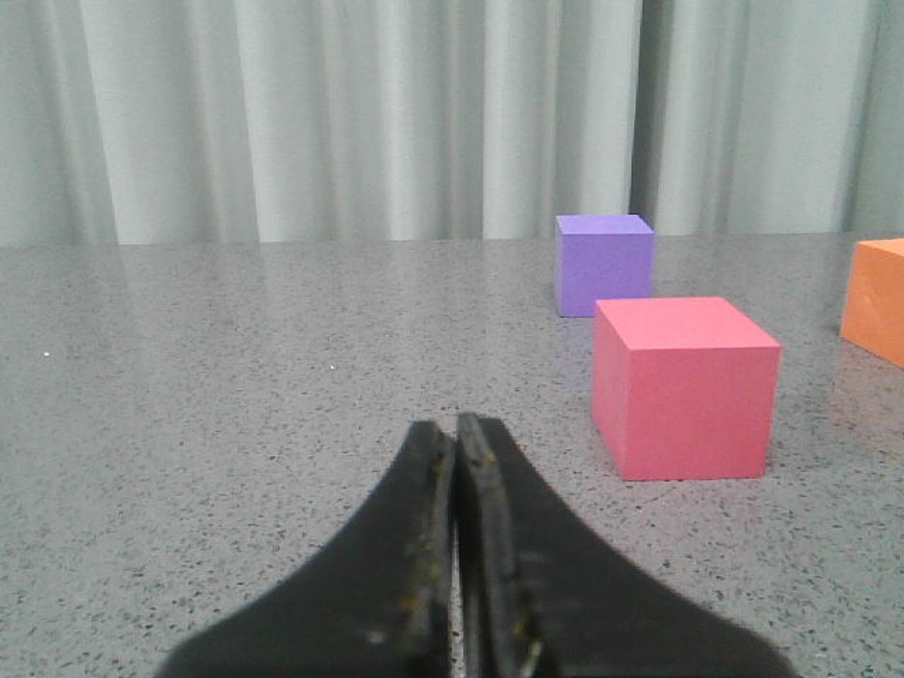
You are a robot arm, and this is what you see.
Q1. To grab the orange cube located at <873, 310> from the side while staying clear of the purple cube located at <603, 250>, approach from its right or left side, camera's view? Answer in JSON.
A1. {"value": "right"}

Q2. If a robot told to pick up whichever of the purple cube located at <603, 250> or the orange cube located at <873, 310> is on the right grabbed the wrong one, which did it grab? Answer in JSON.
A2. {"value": "the purple cube"}

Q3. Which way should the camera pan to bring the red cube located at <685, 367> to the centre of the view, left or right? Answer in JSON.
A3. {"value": "right"}

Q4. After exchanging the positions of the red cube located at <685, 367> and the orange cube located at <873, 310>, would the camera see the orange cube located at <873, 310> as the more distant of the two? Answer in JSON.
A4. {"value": "no"}

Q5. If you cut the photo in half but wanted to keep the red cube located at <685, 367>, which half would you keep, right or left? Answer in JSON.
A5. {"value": "right"}

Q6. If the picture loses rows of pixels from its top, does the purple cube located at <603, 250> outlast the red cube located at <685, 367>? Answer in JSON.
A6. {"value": "no"}

